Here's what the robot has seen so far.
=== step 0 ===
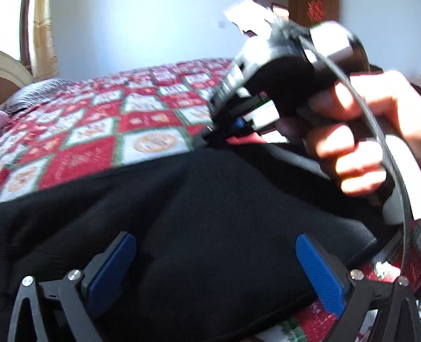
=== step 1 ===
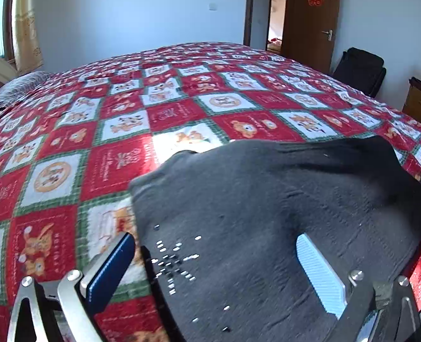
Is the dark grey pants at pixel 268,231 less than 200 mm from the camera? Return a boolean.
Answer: true
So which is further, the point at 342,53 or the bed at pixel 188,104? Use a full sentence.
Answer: Of the point at 342,53 and the bed at pixel 188,104, the more remote from the camera is the point at 342,53.
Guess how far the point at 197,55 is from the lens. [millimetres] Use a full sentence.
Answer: From the lens, the point at 197,55 is about 744 mm away.
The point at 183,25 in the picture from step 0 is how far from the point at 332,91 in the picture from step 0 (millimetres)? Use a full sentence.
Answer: As the crow flies, the point at 332,91 in the picture from step 0 to the point at 183,25 in the picture from step 0 is 2462 mm.
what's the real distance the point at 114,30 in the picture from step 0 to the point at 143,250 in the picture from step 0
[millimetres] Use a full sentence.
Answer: From the point at 114,30 in the picture from step 0 to the point at 143,250 in the picture from step 0 it is 2433 mm.
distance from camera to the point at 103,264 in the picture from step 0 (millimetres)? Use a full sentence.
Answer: In camera coordinates, the point at 103,264 in the picture from step 0 has a depth of 71 mm.
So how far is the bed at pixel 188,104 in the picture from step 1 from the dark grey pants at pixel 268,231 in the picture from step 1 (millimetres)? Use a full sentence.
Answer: The segment joining the bed at pixel 188,104 in the picture from step 1 and the dark grey pants at pixel 268,231 in the picture from step 1 has a length of 264 mm.
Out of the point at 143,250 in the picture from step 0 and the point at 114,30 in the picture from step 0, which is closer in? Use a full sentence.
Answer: Comparing how far the point at 143,250 in the picture from step 0 and the point at 114,30 in the picture from step 0 are from the camera, the nearer is the point at 143,250 in the picture from step 0.
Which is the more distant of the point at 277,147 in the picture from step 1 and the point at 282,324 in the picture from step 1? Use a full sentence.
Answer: Between the point at 277,147 in the picture from step 1 and the point at 282,324 in the picture from step 1, the greater distance from the camera belongs to the point at 277,147 in the picture from step 1.
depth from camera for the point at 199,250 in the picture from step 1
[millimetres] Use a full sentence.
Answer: As far as I can tell, the point at 199,250 in the picture from step 1 is 108 mm from the camera.
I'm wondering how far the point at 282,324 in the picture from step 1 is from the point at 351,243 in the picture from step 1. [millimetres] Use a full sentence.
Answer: The actual distance between the point at 351,243 in the picture from step 1 and the point at 282,324 in the picture from step 1 is close to 78 mm.
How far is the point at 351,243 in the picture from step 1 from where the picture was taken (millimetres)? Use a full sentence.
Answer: Seen from the camera, the point at 351,243 in the picture from step 1 lies at a depth of 108 mm.
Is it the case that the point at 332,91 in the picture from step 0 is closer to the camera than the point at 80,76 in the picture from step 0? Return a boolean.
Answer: true
